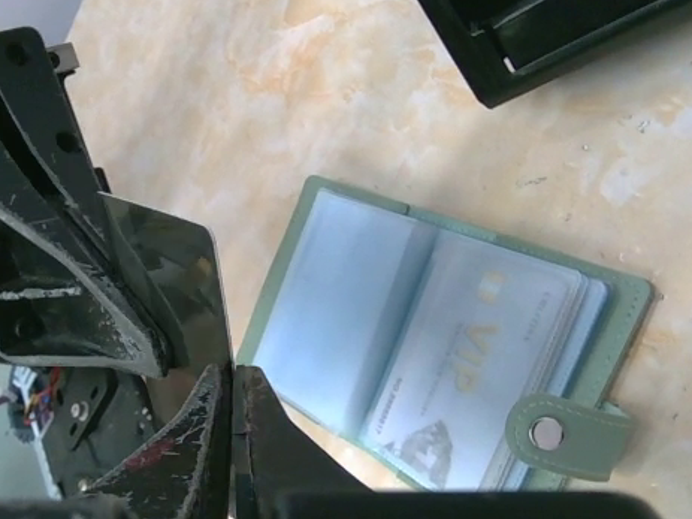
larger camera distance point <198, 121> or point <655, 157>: Point <198, 121>.
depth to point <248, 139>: 37.9 cm.
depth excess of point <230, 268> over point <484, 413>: 12.9 cm.
